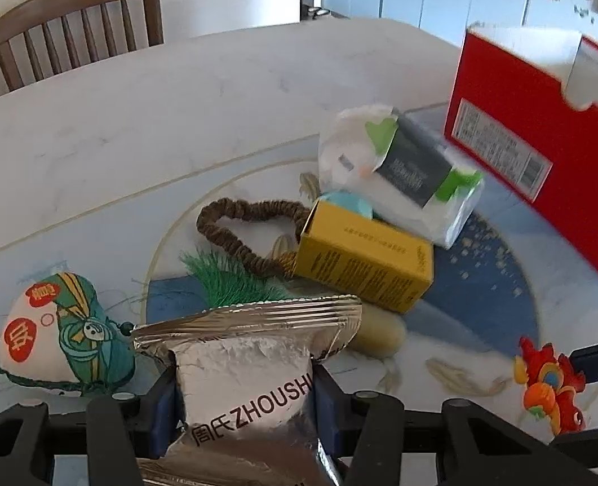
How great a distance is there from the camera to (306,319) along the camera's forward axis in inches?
5.71

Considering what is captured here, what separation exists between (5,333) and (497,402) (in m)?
0.244

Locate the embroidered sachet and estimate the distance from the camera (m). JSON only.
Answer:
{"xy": [63, 339], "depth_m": 0.154}

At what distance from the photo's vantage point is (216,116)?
36.2 centimetres

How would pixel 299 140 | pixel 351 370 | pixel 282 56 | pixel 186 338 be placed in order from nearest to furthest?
pixel 186 338 < pixel 351 370 < pixel 299 140 < pixel 282 56

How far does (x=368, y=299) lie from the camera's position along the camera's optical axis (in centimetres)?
21.9

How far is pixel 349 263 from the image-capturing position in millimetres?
206

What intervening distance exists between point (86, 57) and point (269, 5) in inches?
24.24

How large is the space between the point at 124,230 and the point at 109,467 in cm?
21.9

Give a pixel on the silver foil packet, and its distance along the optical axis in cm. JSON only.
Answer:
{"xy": [249, 379], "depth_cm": 12.4}

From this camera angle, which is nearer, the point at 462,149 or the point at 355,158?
the point at 355,158

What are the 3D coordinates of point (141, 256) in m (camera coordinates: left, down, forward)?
(0.096, 0.007, 0.245)

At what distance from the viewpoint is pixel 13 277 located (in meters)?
0.226

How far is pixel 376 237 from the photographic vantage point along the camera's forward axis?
209 mm

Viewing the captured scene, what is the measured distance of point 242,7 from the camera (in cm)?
118.4

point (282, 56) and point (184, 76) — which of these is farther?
point (282, 56)

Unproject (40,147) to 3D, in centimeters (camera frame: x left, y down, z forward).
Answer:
(23.1, -9.1, 32.4)

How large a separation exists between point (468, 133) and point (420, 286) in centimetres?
20.5

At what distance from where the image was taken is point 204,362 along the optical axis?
0.127m
